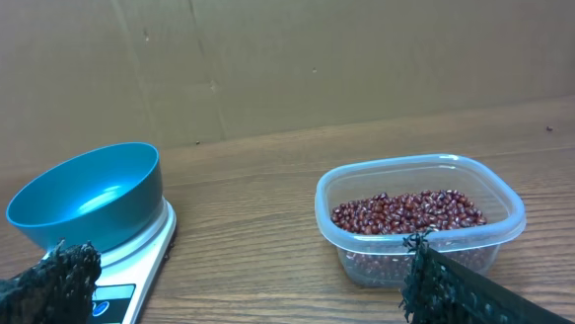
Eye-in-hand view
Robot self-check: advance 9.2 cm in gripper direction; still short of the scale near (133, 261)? yes
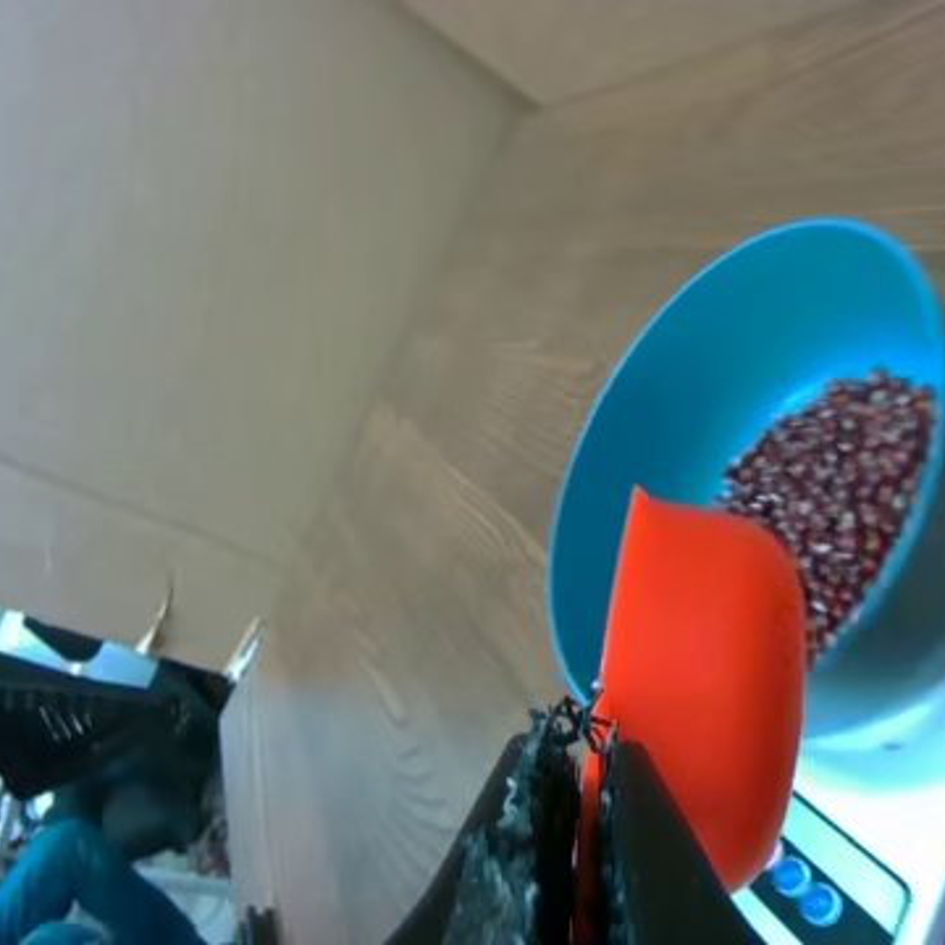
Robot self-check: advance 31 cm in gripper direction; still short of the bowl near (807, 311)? no
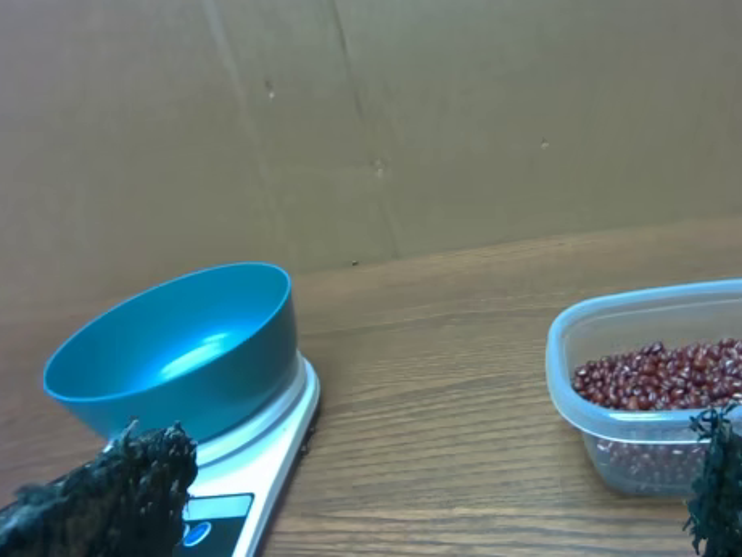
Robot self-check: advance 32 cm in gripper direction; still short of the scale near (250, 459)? no
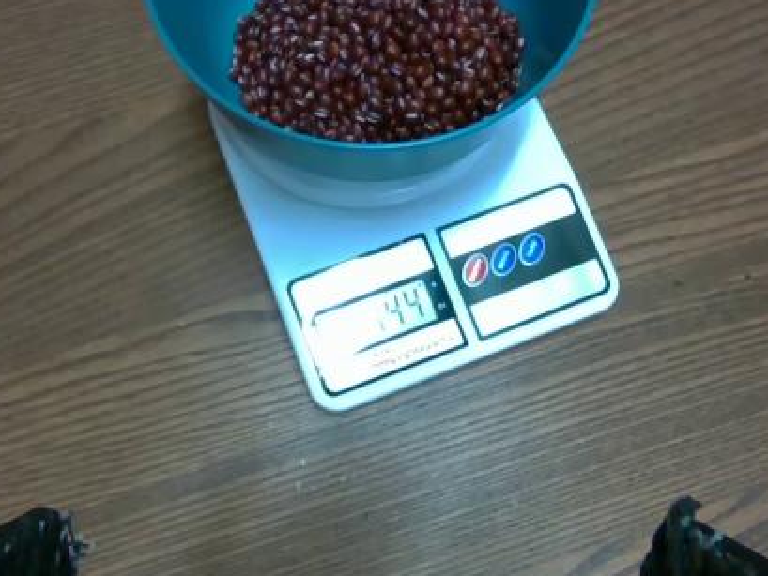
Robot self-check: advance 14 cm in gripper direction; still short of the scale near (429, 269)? yes
